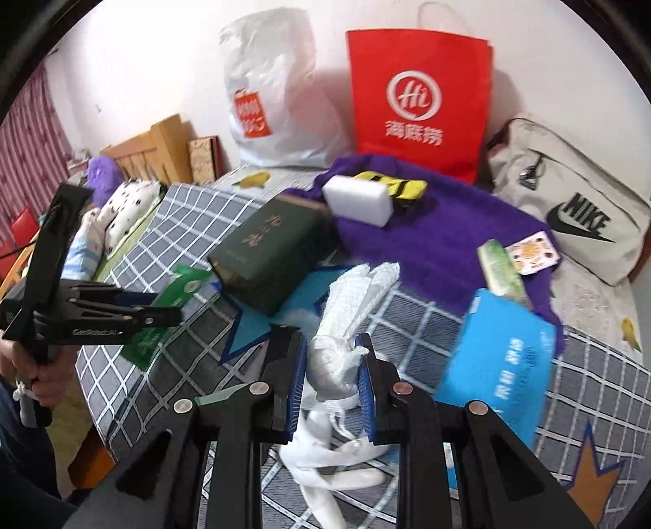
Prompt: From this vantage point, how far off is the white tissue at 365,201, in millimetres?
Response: ~289 millimetres

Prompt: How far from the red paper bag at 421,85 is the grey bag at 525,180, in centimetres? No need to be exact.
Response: ~21 centimetres

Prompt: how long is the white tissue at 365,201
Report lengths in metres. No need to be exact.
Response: ~0.09 metres

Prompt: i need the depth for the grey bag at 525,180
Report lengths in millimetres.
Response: ~271 millimetres

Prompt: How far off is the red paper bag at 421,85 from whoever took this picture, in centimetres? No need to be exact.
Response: ~28 centimetres

